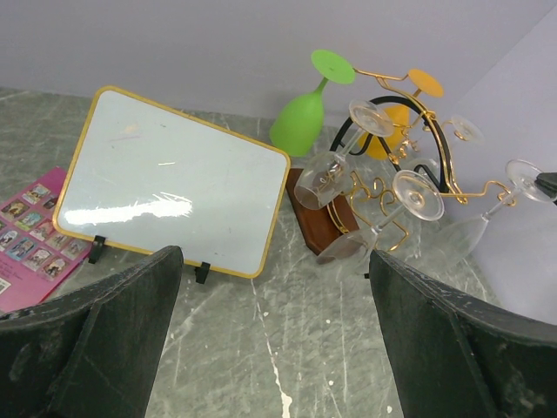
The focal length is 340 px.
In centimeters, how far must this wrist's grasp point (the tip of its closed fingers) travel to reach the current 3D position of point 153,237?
37.6

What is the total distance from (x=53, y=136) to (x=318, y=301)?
520mm

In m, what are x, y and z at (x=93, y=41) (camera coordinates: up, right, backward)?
(0.275, -0.298, -0.545)

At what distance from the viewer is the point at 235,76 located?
683 millimetres

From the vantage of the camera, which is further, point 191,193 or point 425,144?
point 425,144

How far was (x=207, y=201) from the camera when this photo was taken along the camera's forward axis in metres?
0.511

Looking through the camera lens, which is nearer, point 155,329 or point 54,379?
point 54,379

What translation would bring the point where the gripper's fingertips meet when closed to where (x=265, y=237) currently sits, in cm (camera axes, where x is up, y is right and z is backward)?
(-2.2, -2.1, -39.4)

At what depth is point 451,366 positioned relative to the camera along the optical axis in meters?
0.079

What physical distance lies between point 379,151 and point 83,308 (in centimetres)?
68.3

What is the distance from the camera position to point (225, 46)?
2.040 feet

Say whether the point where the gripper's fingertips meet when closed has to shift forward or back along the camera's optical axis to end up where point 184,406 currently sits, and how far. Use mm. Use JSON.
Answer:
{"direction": "forward", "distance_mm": 273}

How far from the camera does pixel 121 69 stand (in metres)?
0.601

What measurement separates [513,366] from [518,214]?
0.893 m

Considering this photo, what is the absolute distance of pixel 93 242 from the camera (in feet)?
1.457

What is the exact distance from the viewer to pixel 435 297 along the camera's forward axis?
91 mm

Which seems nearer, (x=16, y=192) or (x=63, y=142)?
(x=16, y=192)

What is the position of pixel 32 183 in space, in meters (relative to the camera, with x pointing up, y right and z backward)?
(0.041, -0.361, -0.496)

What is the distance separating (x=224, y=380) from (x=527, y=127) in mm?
826

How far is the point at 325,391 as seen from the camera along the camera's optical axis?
1.652 feet

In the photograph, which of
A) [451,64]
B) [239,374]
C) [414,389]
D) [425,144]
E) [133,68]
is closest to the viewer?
[414,389]

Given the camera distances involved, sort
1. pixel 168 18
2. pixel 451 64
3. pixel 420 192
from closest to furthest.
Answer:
pixel 420 192 → pixel 168 18 → pixel 451 64

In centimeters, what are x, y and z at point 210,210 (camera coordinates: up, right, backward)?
(0.2, -10.1, -51.2)

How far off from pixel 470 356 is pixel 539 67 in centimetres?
93.1

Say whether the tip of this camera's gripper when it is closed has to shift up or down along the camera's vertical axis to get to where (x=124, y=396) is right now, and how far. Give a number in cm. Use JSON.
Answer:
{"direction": "down", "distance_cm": 3.4}

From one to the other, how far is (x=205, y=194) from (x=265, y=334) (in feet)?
0.751

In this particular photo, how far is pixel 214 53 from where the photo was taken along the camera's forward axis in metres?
0.628
